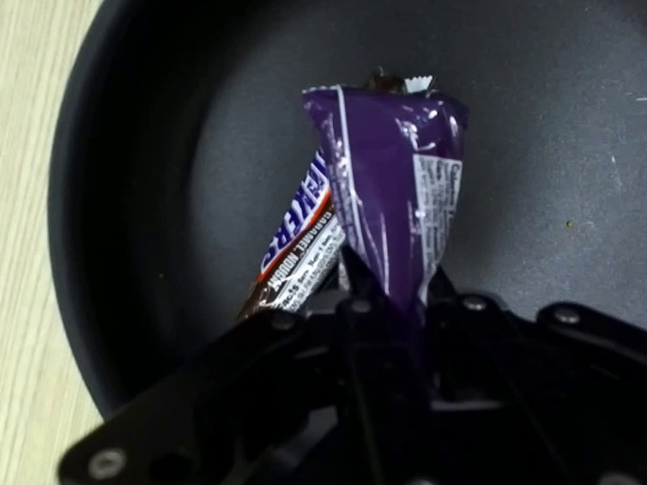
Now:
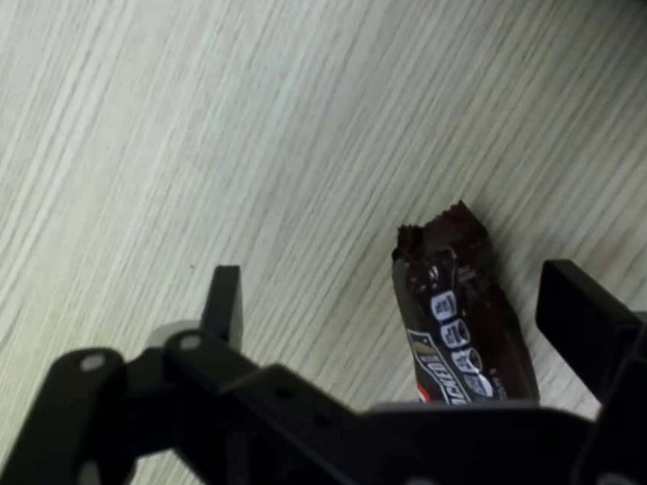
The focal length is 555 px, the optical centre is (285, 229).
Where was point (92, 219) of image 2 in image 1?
out of view
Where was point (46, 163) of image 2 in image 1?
out of view
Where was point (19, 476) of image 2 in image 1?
on the gripper
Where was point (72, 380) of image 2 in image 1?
on the gripper
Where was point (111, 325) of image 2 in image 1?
out of view
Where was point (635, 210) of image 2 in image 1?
out of view
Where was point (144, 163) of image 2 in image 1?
out of view
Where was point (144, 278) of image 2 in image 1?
out of view
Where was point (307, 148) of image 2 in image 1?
out of view
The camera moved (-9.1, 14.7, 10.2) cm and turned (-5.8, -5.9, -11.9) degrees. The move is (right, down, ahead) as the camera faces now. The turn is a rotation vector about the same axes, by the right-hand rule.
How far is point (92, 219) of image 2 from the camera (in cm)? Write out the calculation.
Same point in image 1: out of view, so can't triangulate
Depth by eye ≈ 22.7 cm
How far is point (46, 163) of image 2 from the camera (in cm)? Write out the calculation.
Same point in image 1: out of view, so can't triangulate
Depth by eye ≈ 23.1 cm
